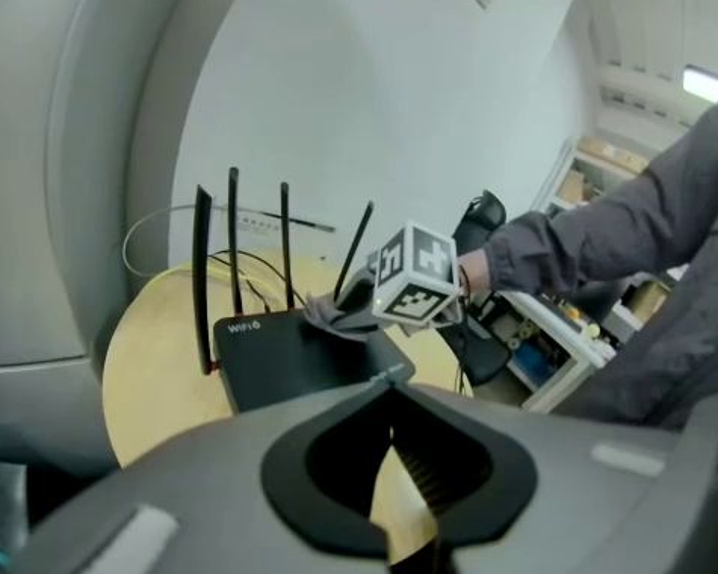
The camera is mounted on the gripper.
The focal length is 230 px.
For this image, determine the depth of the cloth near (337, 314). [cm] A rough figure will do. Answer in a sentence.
The photo places the cloth near (337, 314) at a depth of 33 centimeters.
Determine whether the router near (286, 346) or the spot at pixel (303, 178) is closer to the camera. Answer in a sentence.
Between the router near (286, 346) and the spot at pixel (303, 178), the lens is nearest to the router near (286, 346).
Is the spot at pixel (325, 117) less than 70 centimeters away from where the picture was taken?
Yes
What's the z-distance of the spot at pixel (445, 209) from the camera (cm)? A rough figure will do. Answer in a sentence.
The estimated depth of the spot at pixel (445, 209) from the camera is 79 centimeters.
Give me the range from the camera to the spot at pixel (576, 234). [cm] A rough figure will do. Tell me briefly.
The spot at pixel (576, 234) sits 19 centimeters from the camera.
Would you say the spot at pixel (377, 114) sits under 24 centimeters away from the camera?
No
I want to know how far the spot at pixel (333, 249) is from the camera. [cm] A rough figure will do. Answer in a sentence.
The range from the camera to the spot at pixel (333, 249) is 64 centimeters.
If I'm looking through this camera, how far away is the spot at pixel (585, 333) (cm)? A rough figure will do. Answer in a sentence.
From the lens, the spot at pixel (585, 333) is about 100 centimeters away.
